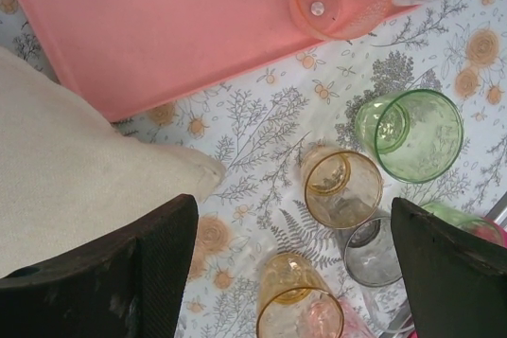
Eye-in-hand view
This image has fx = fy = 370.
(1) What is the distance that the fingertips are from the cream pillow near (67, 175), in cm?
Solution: 18.6 centimetres
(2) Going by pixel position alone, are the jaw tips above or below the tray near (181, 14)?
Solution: Below
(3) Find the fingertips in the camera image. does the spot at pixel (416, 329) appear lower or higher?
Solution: Lower
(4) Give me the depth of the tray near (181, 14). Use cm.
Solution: 35.2 centimetres
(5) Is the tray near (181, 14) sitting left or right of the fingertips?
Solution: Left
